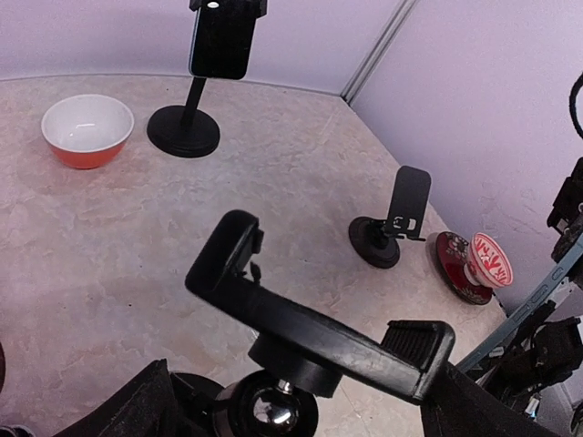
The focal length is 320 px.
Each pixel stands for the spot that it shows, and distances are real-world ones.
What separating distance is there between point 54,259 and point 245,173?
28.4 cm

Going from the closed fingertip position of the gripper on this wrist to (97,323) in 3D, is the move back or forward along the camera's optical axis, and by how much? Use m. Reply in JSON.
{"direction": "forward", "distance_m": 0.149}

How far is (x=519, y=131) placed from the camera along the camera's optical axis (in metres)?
0.537

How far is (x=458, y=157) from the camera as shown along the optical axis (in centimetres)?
66.3

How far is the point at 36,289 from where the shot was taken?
231mm

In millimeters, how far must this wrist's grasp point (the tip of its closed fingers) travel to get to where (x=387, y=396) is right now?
293

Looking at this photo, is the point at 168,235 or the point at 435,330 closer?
the point at 435,330

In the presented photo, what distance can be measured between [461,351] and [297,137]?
1.519 ft

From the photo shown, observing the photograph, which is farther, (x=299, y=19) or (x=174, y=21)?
(x=299, y=19)

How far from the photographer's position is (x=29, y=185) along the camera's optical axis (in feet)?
0.940

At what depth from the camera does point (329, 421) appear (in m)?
0.276

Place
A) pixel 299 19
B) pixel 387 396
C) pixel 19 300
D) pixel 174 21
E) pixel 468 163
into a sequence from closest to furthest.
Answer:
pixel 19 300
pixel 387 396
pixel 174 21
pixel 299 19
pixel 468 163

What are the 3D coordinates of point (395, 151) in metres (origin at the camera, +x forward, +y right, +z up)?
(0.795, 0.268, 0.174)

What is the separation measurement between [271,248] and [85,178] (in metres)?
0.247

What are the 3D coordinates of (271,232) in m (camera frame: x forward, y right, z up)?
(0.407, -0.026, -0.017)

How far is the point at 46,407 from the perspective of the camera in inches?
6.90

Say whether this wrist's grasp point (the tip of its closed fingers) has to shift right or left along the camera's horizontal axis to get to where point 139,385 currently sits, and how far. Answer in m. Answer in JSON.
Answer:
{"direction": "left", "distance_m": 0.043}

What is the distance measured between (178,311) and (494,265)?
1.836ft

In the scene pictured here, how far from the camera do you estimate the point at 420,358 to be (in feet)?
0.268

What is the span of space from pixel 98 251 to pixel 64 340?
0.331 feet

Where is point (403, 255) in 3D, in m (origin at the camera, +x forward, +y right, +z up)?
(0.498, 0.178, -0.059)

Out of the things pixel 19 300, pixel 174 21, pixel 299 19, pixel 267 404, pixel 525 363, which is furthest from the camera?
pixel 299 19

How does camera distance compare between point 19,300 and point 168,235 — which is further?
point 168,235

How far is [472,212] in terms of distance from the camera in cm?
65.2

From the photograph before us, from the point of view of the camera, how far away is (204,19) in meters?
0.288

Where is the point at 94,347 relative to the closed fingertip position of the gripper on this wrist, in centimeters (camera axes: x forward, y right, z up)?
(13.5, -17.5, -6.2)

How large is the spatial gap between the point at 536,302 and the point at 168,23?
0.640 meters
